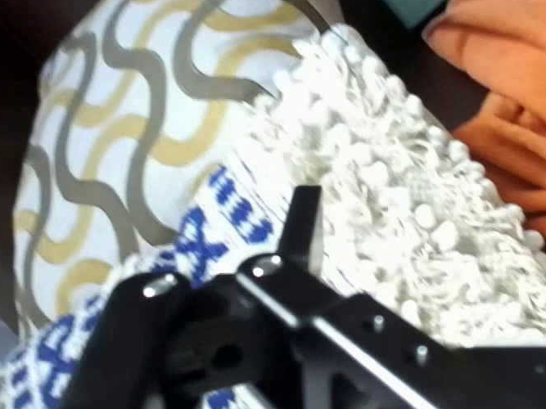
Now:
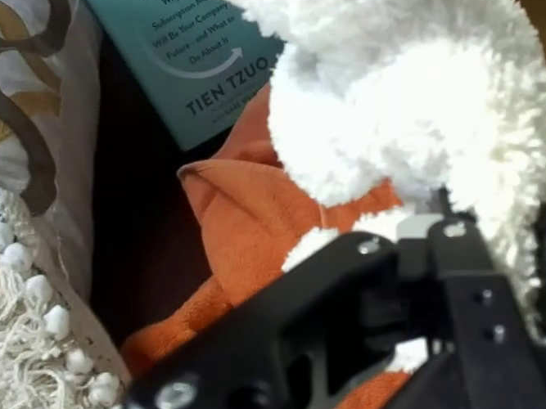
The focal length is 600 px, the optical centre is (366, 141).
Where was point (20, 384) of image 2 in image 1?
[402, 151]
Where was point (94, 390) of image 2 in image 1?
[454, 152]
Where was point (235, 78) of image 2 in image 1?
out of view
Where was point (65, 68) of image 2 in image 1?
out of view
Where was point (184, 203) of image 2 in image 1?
[424, 67]
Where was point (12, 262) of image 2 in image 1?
[373, 68]
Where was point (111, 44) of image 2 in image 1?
out of view
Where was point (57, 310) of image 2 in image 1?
[414, 98]
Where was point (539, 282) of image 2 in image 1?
moved
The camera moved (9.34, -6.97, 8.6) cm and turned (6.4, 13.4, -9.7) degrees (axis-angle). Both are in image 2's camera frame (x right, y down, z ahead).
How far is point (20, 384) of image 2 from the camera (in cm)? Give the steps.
Match in image 1: (402, 151)
Lens distortion: small
Without the rotation = (402, 151) rotated by (-6.4, -13.4, 9.7) degrees = (253, 213)
Parallax in x = 253 - 20 = 233 px
Pixels from centre = 253 - 366 = -113 px
Depth = (focal length * move right - pixels from centre * move ahead) / parallax = (600 * 9.34 - (-113) * 8.6) / 233 = (5604 - (-971.8)) / 233 = 6575.8 / 233 = 28.2 cm
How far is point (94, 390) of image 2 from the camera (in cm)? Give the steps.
Match in image 1: (454, 152)
Lens distortion: small
Without the rotation = (454, 152) rotated by (-6.4, -13.4, 9.7) degrees = (305, 222)
Parallax in x = 305 - 94 = 211 px
Pixels from centre = 305 - 366 = -61 px
Depth = (focal length * move right - pixels from centre * move ahead) / parallax = (600 * 9.34 - (-61) * 8.6) / 211 = (5604 - (-524.6)) / 211 = 6128.6 / 211 = 29.0 cm
